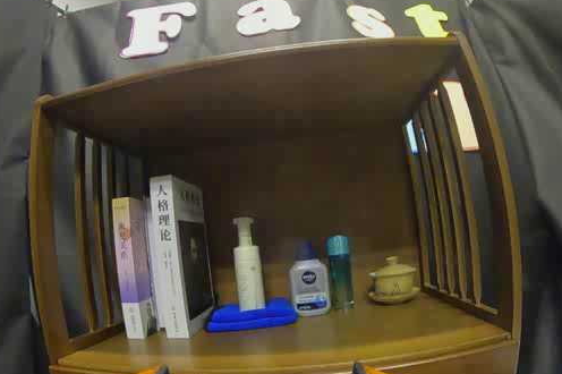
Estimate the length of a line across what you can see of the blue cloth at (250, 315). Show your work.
Real size: about 12.5 cm
Edge pixels: (209, 321), (293, 309)
Size in pixels = sqrt((293 - 209)^2 + (321 - 309)^2) = 85 px
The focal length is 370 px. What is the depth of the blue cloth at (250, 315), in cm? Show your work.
Distance = focal length * real size / size in pixels = 370 * 12.5 / 85 = 54.4 cm
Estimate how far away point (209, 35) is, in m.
1.145
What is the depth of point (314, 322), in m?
0.523
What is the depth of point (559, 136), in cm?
90.6
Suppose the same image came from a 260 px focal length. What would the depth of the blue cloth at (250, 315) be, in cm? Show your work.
Distance = focal length * real size / size in pixels = 260 * 12.5 / 85 = 38.2 cm
